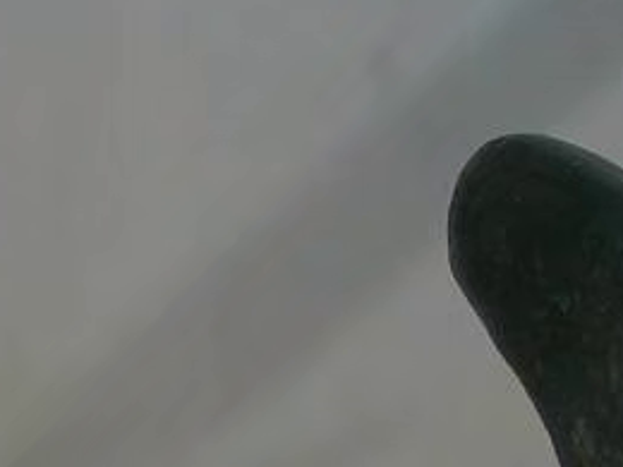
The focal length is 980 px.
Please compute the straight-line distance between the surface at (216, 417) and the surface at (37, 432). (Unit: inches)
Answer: Looks like 2.4 in.
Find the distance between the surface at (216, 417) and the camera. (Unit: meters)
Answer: Its depth is about 0.336 m.
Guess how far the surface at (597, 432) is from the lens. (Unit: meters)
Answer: Maybe 0.085 m.
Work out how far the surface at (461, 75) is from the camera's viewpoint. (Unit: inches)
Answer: Around 10.3 in.
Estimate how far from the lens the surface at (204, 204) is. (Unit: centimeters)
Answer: Depth: 27.9 cm.
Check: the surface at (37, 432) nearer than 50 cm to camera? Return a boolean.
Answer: True
